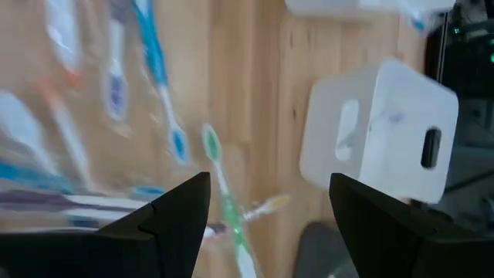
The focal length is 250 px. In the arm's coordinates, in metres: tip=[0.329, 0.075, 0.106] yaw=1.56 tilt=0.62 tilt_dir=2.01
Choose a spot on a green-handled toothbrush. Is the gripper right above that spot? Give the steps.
Green-handled toothbrush: at (211, 143)
Going straight down, the gripper lands at: (183, 150)
Offset right in the image ≈ 0.028 m
Offset up in the image ≈ 0.003 m
Image right, in the arm's axes = (cos(yaw), sin(yaw)) = (cos(1.56), sin(1.56)) = (0.011, 1.000)
Image up, in the arm's axes = (-sin(yaw), cos(yaw)) = (-1.000, 0.011)
Move = offset right × image right + offset up × image up = 0.028 × (0.011, 1.000) + 0.003 × (-1.000, 0.011) = (-0.003, 0.028) m
New position = tip + move = (0.329, 0.075) + (-0.003, 0.028) = (0.326, 0.103) m
Distance to move = √((-0.003)² + 0.028²) = 0.028 m
Lined up (within 0.02 m)? 0.028 ≥ 0.02, so no
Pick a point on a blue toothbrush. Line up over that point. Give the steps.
Blue toothbrush: at (162, 79)
Going straight down, the gripper lands at: (183, 150)
Offset right in the image ≈ -0.015 m
Offset up in the image ≈ 0.056 m
Image right, in the arm's axes = (cos(yaw), sin(yaw)) = (cos(1.56), sin(1.56)) = (0.011, 1.000)
Image up, in the arm's axes = (-sin(yaw), cos(yaw)) = (-1.000, 0.011)
Move = offset right × image right + offset up × image up = -0.015 × (0.011, 1.000) + 0.056 × (-1.000, 0.011) = (-0.056, -0.014) m
New position = tip + move = (0.329, 0.075) + (-0.056, -0.014) = (0.273, 0.061) m
Distance to move = √((-0.056)² + (-0.014)²) = 0.058 m
Lined up before moving (within 0.02 m)? 0.058 ≥ 0.02, so no
